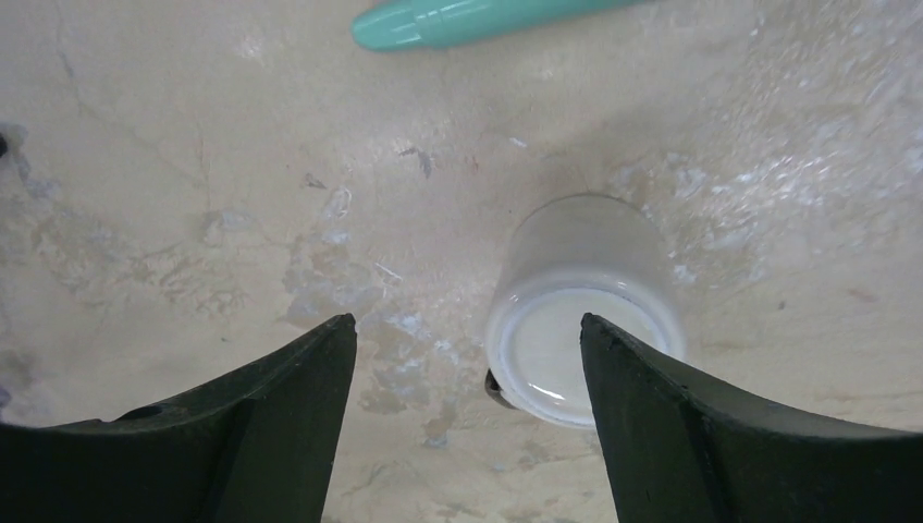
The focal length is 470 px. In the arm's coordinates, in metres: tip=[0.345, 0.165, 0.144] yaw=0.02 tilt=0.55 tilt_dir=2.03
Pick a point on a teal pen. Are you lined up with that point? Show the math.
Teal pen: at (405, 24)
Going straight down, the gripper lands at: (498, 289)
Error right in the image ≈ -0.053 m
Error up in the image ≈ 0.109 m
Image right, in the arm's axes = (cos(yaw), sin(yaw)) = (cos(0.02), sin(0.02)) = (1.000, 0.020)
Image up, in the arm's axes = (-sin(yaw), cos(yaw)) = (-0.020, 1.000)
Move = error right · image right + error up · image up = -0.053 · (1.000, 0.020) + 0.109 · (-0.020, 1.000) = (-0.055, 0.108) m
New position = tip + move = (0.345, 0.165) + (-0.055, 0.108) = (0.290, 0.273) m
Length of the move = √((-0.055)² + 0.108²) = 0.121 m
Lined up (within 0.02 m)? 0.121 ≥ 0.02, so no
